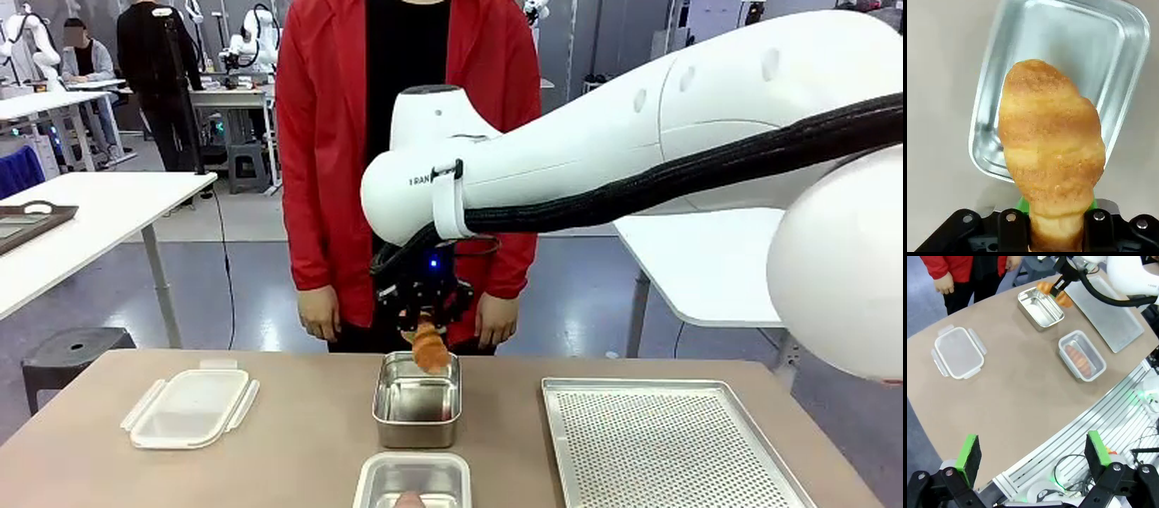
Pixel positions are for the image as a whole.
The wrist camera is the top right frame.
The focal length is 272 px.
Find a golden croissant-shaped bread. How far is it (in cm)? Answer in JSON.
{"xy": [1050, 148], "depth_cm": 10.2}
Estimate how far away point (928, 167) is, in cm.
30.9
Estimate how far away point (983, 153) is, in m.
0.263
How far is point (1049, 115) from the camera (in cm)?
10.5
